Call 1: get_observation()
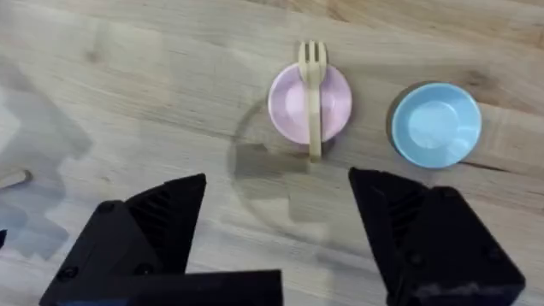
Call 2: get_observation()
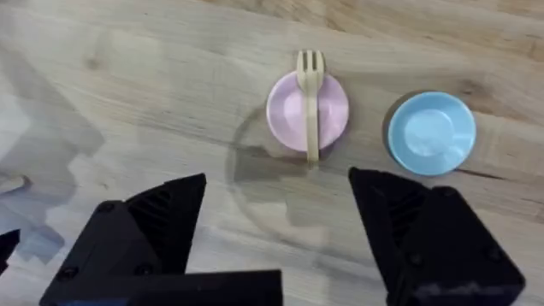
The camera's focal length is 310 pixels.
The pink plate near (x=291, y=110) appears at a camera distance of 30.8 centimetres.
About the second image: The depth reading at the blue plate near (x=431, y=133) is 29.7 centimetres.
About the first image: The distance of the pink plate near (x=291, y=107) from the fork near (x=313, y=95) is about 2.4 centimetres.
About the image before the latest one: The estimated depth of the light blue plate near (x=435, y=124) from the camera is 29.2 centimetres.
